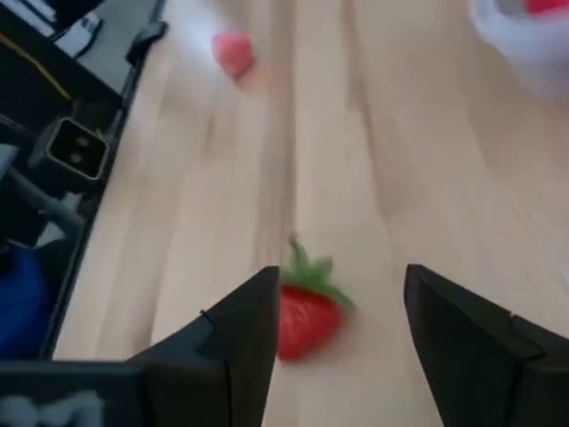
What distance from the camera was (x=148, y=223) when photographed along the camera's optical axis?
26.8 cm

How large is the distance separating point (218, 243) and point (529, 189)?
0.156 meters

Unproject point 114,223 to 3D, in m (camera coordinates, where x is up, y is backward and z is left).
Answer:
(-0.008, -0.293, 0.126)

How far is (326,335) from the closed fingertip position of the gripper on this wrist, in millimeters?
47

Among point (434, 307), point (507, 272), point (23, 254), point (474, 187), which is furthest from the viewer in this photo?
point (23, 254)

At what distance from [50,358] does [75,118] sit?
0.192m

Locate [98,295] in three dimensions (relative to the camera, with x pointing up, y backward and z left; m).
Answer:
(-0.054, -0.259, 0.122)

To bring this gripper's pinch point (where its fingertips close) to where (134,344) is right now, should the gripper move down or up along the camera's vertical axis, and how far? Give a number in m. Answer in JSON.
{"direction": "down", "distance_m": 0.055}

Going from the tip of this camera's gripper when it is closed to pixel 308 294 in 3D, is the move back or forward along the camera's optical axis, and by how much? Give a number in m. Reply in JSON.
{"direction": "forward", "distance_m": 0.037}

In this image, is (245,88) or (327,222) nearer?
(327,222)

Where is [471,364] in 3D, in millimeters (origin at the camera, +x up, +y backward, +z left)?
(-28, -69, -35)

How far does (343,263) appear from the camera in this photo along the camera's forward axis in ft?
0.565

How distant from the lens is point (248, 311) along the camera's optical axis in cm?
7.6

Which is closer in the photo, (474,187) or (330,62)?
(474,187)

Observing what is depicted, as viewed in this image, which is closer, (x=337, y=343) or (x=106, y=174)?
(x=337, y=343)

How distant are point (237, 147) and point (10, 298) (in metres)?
0.536

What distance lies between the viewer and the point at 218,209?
0.777ft

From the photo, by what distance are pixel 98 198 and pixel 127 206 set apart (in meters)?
0.046

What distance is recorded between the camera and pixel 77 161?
0.313m

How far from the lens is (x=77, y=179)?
0.312 metres

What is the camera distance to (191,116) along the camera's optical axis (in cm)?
31.0

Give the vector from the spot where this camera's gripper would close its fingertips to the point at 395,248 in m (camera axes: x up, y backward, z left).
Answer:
(0.004, -0.054, -0.031)

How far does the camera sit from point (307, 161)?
8.47 inches

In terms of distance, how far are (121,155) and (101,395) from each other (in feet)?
1.099

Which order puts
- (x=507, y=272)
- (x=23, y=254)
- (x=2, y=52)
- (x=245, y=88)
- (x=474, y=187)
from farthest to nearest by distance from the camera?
(x=2, y=52) → (x=23, y=254) → (x=245, y=88) → (x=474, y=187) → (x=507, y=272)

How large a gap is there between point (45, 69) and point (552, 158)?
2593 millimetres

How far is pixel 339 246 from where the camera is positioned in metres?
0.178
